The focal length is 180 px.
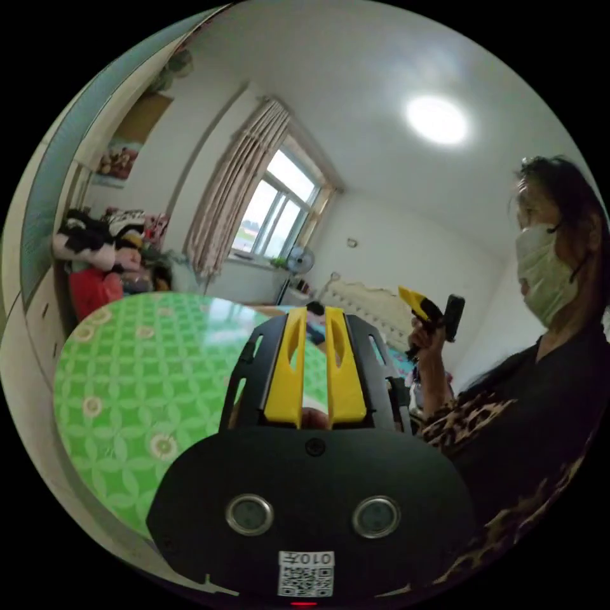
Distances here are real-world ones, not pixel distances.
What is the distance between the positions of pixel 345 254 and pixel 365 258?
36.6 cm

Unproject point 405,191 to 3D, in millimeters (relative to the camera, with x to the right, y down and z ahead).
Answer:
(1538, -1873, 2168)

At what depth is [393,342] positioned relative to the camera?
8.398ft

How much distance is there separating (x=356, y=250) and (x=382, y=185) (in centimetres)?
123.6

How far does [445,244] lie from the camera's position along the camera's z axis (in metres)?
2.313

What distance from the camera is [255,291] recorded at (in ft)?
9.188

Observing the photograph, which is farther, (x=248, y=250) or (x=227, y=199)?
(x=248, y=250)

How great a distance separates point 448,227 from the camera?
88.96 inches

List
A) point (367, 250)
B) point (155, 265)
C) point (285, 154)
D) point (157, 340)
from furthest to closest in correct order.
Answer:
point (367, 250)
point (285, 154)
point (155, 265)
point (157, 340)

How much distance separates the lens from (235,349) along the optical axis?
0.636 meters

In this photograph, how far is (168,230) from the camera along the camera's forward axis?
1.386 metres

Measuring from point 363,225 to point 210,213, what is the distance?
8.405 ft

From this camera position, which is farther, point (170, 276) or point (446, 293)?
point (446, 293)

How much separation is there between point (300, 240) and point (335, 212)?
0.920m

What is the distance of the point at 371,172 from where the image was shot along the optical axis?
213.3 cm

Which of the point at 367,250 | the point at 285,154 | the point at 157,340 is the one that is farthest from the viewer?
the point at 367,250

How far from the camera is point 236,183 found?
1.517 meters

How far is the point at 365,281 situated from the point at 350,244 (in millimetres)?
748

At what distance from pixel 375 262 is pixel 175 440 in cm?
318.1

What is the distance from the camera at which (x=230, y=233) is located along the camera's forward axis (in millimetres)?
1904

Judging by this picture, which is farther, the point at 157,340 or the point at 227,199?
the point at 227,199

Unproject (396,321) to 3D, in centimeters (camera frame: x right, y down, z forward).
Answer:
(138.8, 16.3, 257.3)

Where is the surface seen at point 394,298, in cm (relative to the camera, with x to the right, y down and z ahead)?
(137.8, -20.4, 261.7)
